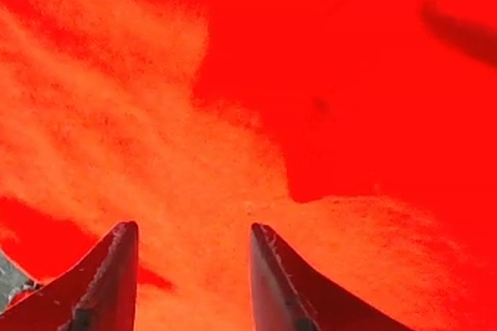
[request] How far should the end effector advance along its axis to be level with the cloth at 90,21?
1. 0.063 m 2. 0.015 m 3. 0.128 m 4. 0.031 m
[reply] 1
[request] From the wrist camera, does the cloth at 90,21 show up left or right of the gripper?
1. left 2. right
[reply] 1
